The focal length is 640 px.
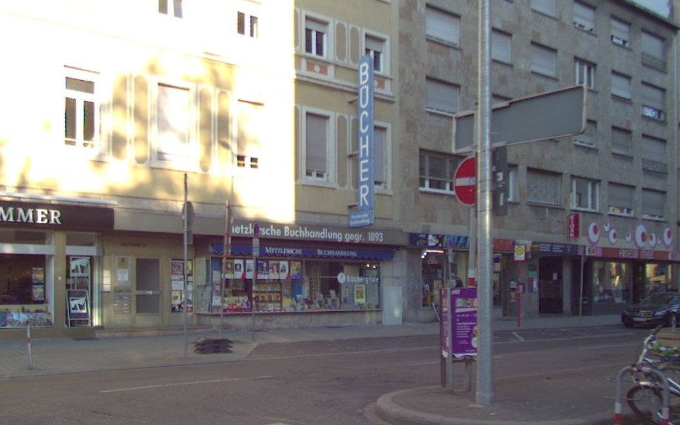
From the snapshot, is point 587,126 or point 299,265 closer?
point 587,126

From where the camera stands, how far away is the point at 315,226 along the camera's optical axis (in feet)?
74.3

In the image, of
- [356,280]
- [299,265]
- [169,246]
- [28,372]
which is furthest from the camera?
[356,280]

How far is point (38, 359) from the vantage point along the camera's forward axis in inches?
501

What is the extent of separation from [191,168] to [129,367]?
8.91 m

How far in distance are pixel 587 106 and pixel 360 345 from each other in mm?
12026

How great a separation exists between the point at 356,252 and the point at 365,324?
8.75ft

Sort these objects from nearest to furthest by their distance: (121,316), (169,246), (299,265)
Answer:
1. (121,316)
2. (169,246)
3. (299,265)

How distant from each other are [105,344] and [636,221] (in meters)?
30.7

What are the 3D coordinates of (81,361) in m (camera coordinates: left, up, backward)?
(5.43, -3.02, -12.74)

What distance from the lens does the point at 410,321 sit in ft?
83.1

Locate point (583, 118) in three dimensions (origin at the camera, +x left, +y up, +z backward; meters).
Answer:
(-2.53, 0.94, -7.18)

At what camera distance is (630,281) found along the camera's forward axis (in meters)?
36.2

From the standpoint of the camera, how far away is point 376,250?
24.1 m

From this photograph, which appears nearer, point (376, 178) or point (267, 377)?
point (267, 377)

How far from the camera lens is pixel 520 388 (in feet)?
27.1

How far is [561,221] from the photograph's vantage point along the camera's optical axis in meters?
32.4

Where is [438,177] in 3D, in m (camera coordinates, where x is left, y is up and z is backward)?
(-4.39, 1.50, -29.86)

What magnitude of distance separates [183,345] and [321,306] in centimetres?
803

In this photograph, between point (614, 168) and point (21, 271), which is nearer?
point (21, 271)

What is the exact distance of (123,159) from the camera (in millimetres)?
18320

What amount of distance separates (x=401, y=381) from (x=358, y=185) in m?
14.0

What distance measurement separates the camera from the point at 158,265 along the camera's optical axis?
19.7 m
